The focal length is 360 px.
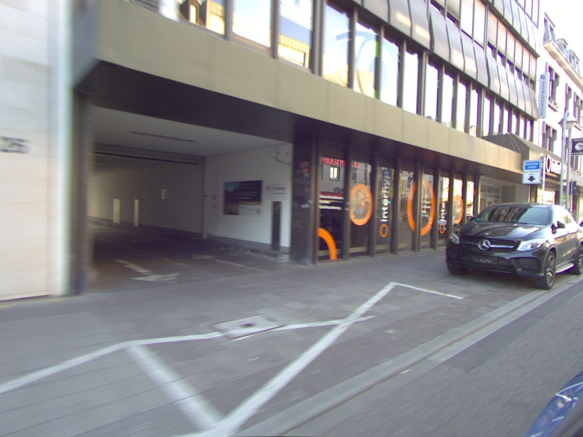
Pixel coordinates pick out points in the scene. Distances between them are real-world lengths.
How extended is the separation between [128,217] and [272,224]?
37.8ft

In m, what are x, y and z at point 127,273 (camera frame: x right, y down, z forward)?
(-3.21, 1.04, 6.95)

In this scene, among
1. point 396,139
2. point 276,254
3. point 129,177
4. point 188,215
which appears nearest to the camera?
point 396,139

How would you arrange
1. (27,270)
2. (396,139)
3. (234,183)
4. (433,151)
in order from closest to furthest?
(27,270), (396,139), (433,151), (234,183)

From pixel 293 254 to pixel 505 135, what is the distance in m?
11.5

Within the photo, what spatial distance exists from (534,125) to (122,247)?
22239 mm

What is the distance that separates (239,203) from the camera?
11.0 m

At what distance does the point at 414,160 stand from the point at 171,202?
30.7 feet

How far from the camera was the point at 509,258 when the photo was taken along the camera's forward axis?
731 cm

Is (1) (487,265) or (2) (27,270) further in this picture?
(1) (487,265)

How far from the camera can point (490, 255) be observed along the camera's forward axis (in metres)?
7.58

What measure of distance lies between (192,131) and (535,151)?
13.7 m

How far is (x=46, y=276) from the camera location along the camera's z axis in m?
5.08

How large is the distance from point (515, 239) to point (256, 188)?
20.8 ft

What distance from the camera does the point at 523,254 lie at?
7.19m

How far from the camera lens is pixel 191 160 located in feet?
39.2

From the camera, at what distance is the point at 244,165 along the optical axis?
10.8 m

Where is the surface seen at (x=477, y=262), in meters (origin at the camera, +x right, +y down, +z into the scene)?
(3.83, 0.87, 7.66)

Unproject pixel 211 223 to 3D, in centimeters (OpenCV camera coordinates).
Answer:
(-274, 16, 1222)

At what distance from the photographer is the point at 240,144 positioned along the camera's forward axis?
997 centimetres

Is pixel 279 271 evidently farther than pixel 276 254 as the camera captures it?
No

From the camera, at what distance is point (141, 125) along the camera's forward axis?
772 cm

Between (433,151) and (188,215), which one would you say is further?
(188,215)
